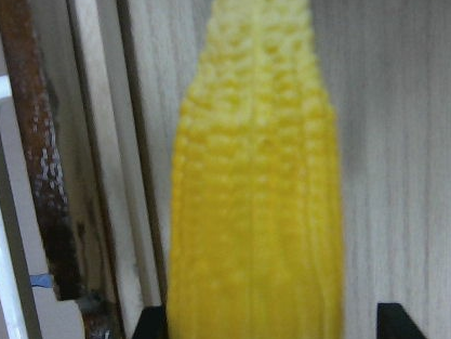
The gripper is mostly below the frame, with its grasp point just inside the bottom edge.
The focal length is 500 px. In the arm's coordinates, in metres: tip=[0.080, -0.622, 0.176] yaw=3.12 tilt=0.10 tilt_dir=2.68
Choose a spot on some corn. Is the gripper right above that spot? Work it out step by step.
Corn: pixel (255, 276)
Spot straight below the gripper: (270, 328)
Gap right in the image: about -0.005 m
Gap up in the image: about 0.021 m
Image right, in the arm's axes = (cos(yaw), sin(yaw)) = (cos(3.12), sin(3.12)) = (-1.000, 0.022)
Image up, in the arm's axes = (-sin(yaw), cos(yaw)) = (-0.022, -1.000)
Move = gap right * image right + gap up * image up = -0.005 * (-1.000, 0.022) + 0.021 * (-0.022, -1.000) = (0.005, -0.021) m
Target = tip + move = (0.080, -0.622) + (0.005, -0.021) = (0.085, -0.643) m
Distance to move = sqrt(0.005^2 + (-0.021)^2) = 0.022 m
Lined up (within 0.02 m)? 0.022 >= 0.02, so no
